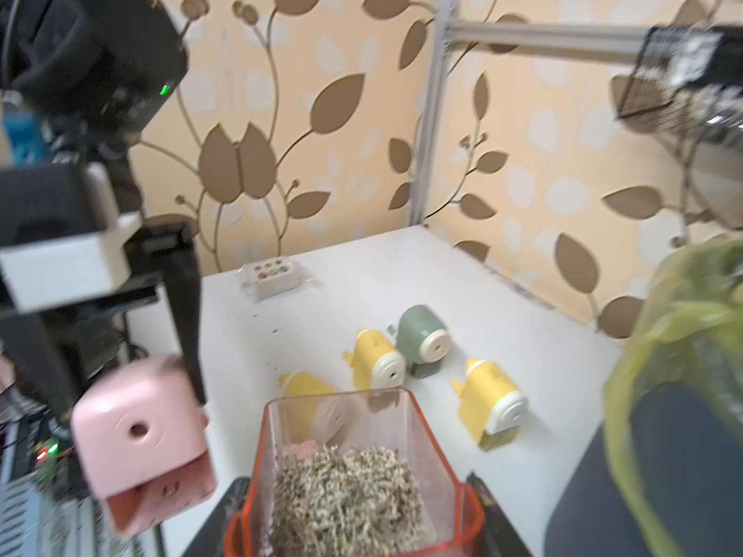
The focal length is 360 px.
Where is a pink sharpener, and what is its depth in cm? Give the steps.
Pixel: (138, 424)
Opposite edges: (112, 372), (174, 514)
Apparent size = sqrt((174 - 112)^2 + (514 - 372)^2) = 155 px
Physical size: about 7.8 cm
Distance = focal length * physical size / apparent size = 360 * 7.8 / 155 = 18.1 cm
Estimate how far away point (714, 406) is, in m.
0.172
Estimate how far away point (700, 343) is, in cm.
17.2
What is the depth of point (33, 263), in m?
0.117
